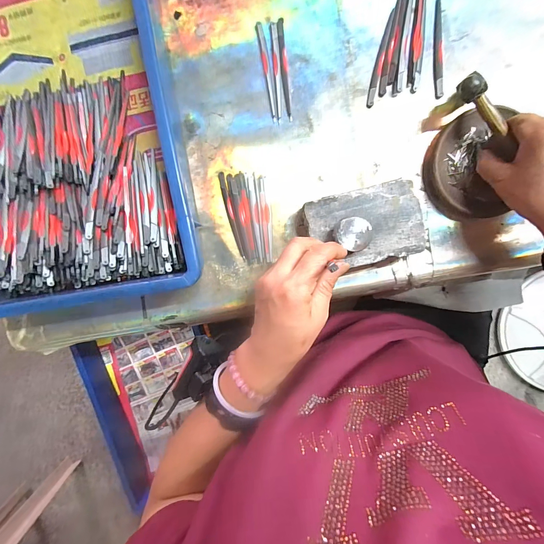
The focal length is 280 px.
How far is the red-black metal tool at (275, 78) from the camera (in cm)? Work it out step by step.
Opposite edges: (271, 22), (279, 121)
Actual size parallel to the image plane ≈ 11.4 cm
Apparent size = √((279 − 271)² + (121 − 22)²) = 99 px
Distance from the camera = focal length × actual size ÷ apparent size = 280 × 11.4 ÷ 99 = 32.2 cm
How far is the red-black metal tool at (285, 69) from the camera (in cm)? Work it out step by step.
Opposite edges: (279, 17), (289, 120)
Actual size parallel to the image plane ≈ 11.8 cm
Apparent size = √((289 − 279)² + (120 − 17)²) = 103 px
Distance from the camera = focal length × actual size ÷ apparent size = 280 × 11.8 ÷ 103 = 32.1 cm
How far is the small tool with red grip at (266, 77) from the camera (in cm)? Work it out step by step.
Opposite edges: (258, 22), (276, 121)
Actual size parallel to the image plane ≈ 11.7 cm
Apparent size = √((276 − 258)² + (121 − 22)²) = 101 px
Distance from the camera = focal length × actual size ÷ apparent size = 280 × 11.7 ÷ 101 = 32.4 cm
